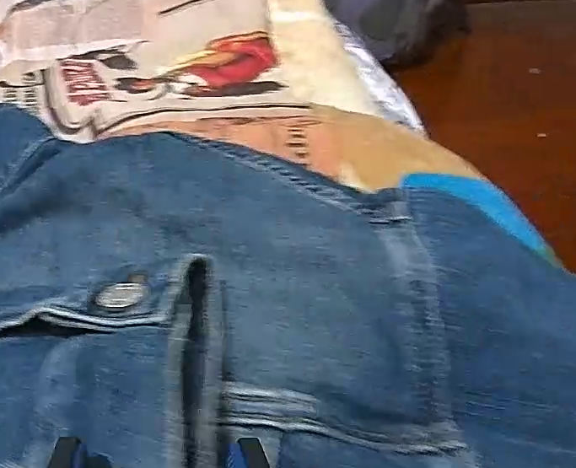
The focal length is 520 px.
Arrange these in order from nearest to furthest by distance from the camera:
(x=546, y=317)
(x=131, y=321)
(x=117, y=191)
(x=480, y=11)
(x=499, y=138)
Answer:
1. (x=131, y=321)
2. (x=546, y=317)
3. (x=117, y=191)
4. (x=499, y=138)
5. (x=480, y=11)

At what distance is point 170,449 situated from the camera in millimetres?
120

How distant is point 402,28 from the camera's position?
1.297 metres

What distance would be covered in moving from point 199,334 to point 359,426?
6.2 centimetres

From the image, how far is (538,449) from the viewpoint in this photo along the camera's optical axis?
0.154m

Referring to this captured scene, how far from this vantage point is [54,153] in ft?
0.833

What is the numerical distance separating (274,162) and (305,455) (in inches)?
5.84

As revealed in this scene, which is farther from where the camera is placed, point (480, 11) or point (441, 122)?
point (480, 11)

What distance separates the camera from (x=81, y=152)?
0.244m

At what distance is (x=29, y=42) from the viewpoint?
0.564m

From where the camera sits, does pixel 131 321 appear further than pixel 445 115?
No

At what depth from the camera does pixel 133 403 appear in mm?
132

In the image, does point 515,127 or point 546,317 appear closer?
point 546,317

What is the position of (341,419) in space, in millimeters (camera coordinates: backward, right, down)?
(-159, 19, 58)

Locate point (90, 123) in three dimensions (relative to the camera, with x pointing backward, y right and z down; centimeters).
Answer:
(-31.4, -12.3, -7.5)

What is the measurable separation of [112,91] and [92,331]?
348 mm

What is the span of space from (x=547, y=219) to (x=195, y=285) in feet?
3.271

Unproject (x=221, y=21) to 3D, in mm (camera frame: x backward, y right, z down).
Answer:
(-586, -66, -257)

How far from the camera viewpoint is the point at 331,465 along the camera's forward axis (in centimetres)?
14.4

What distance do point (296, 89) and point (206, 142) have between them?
246 mm

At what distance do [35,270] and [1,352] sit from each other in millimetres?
60

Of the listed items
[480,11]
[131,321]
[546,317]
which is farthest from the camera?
[480,11]

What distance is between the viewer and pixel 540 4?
1.677 meters
